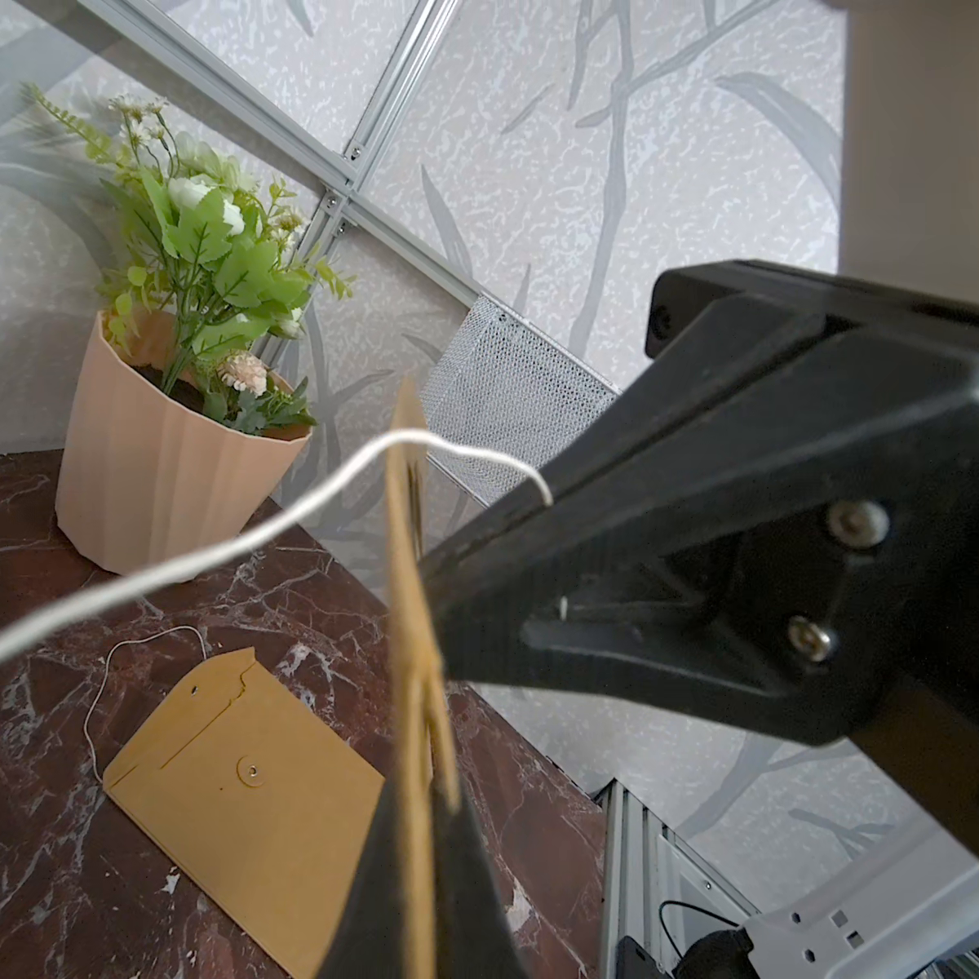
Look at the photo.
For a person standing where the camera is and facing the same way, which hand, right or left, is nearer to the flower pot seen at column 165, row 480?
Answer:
left
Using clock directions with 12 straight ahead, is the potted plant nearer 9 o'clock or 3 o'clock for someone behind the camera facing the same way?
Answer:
9 o'clock
